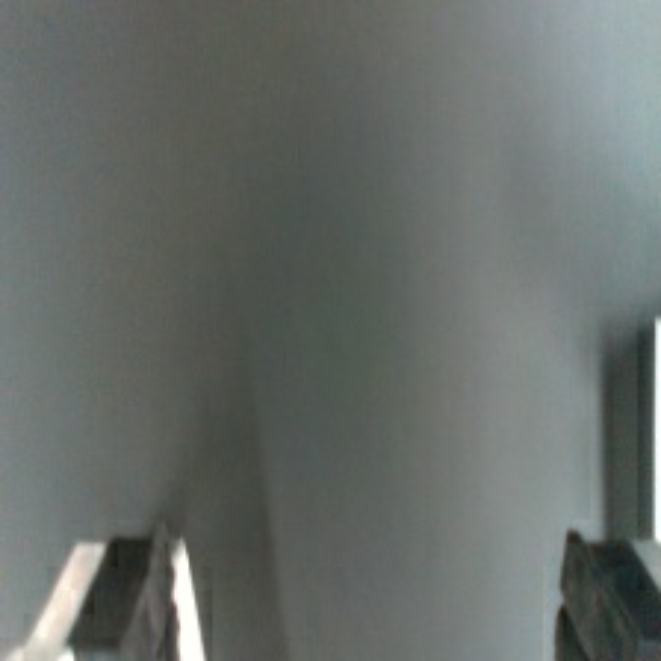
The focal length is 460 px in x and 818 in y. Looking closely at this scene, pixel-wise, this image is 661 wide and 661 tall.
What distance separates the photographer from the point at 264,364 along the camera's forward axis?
175 millimetres

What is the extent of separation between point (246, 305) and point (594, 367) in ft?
0.445

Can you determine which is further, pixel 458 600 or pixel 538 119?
pixel 458 600

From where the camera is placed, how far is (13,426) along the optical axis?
172 millimetres

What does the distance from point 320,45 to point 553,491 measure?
0.442 ft

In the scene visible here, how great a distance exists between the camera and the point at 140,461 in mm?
177

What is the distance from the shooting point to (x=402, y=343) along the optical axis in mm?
177

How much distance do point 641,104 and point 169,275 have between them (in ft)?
0.573

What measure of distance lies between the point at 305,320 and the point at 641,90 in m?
0.131

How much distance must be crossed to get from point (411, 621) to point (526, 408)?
0.068 metres

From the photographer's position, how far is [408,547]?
189 millimetres

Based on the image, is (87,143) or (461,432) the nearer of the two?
(87,143)

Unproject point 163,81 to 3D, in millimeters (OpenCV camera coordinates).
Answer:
(-58, -46, 158)

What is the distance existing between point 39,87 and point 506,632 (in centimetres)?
21.2

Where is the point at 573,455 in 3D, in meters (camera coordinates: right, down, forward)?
(0.096, 0.030, 0.189)

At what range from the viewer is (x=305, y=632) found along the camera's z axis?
192mm

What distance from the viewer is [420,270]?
17.3 centimetres

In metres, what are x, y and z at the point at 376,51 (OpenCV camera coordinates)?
(0.014, -0.053, 0.161)

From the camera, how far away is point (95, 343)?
170 mm

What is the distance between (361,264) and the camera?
172 mm
